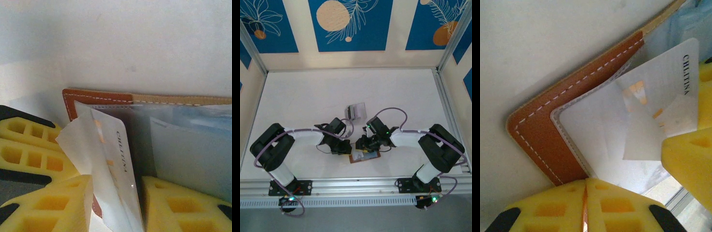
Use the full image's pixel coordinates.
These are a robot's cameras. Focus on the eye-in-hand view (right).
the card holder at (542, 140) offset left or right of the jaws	1.5 centimeters to the left.
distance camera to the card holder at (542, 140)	6.9 centimeters.
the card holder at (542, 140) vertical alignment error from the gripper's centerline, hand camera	3.4 centimeters up.
